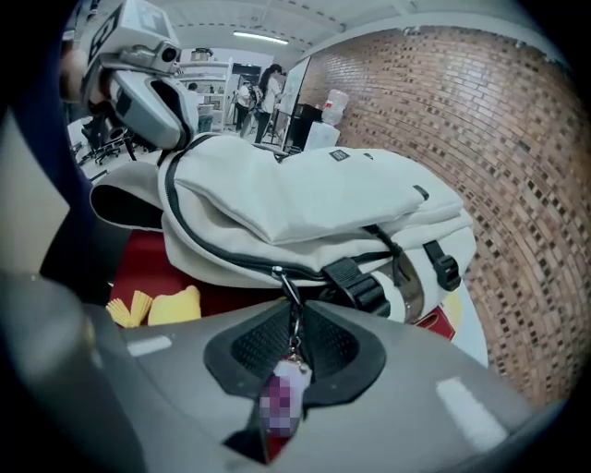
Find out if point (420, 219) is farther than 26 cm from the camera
no

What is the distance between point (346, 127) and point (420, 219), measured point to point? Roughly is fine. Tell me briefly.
As the crow flies, point (346, 127) to point (420, 219) is 200 cm.

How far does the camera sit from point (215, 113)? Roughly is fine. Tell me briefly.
Judging by eye, point (215, 113) is 254 cm from the camera.

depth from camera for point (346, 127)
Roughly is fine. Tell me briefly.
Point (346, 127) sits 151 cm from the camera.

